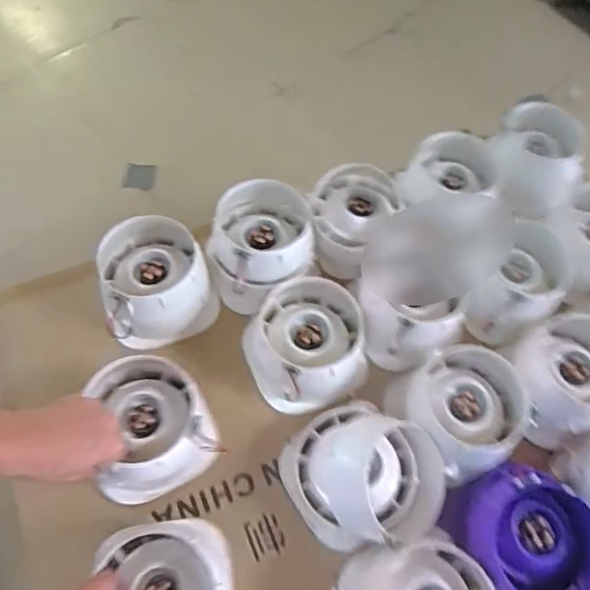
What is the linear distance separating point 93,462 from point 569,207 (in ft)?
2.222

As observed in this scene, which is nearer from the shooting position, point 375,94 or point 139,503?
point 139,503

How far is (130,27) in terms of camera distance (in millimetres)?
1619

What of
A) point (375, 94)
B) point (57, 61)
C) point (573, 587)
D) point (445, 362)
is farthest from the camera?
point (375, 94)

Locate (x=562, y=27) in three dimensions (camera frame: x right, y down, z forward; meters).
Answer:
(0.838, -0.836, 1.806)

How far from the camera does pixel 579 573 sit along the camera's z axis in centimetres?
57.1

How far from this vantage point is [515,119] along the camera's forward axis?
821 mm

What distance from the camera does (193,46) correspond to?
1.630 m

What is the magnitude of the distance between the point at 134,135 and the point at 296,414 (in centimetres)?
126.9

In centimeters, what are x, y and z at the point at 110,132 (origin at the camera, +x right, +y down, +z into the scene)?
(-53.9, -47.5, 168.6)

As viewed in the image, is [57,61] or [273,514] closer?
[273,514]

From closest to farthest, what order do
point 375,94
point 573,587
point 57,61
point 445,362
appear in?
1. point 573,587
2. point 445,362
3. point 57,61
4. point 375,94

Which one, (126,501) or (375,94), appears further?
(375,94)

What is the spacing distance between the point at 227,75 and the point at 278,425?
4.133 ft

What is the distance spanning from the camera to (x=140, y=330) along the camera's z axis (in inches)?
27.14

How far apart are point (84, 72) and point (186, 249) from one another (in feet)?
3.812

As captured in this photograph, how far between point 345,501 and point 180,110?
138.7cm

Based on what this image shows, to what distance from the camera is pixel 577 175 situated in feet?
2.607

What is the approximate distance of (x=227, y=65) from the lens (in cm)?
165.1

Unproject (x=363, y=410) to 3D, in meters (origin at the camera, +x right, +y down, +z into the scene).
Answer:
(0.076, 0.127, 0.638)

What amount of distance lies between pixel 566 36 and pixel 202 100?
45.28 inches

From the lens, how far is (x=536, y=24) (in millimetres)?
1836

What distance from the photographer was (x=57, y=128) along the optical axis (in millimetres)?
1682
